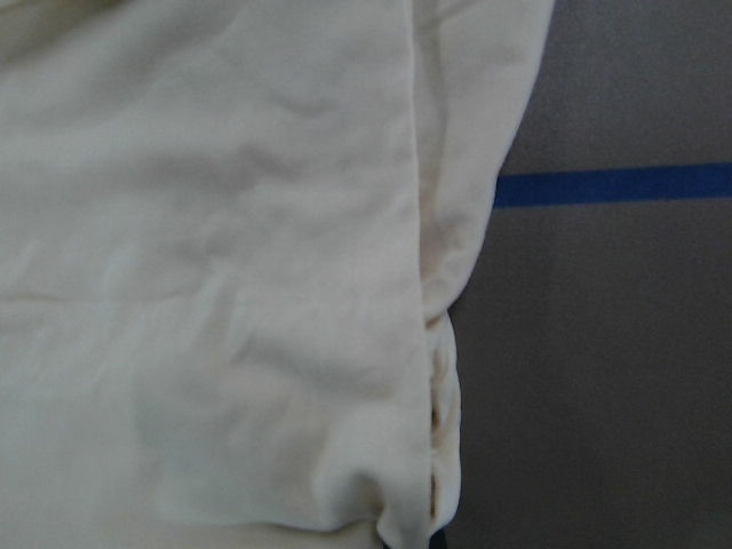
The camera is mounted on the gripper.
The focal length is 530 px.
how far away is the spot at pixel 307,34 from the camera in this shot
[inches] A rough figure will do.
7 inches

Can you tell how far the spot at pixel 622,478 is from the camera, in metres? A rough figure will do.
0.16 metres

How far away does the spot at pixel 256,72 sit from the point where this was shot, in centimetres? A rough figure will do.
17 centimetres

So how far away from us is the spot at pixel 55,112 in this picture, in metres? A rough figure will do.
0.19 metres

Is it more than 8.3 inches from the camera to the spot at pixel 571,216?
No

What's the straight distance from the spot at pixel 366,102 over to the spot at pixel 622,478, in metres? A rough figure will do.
0.14 metres

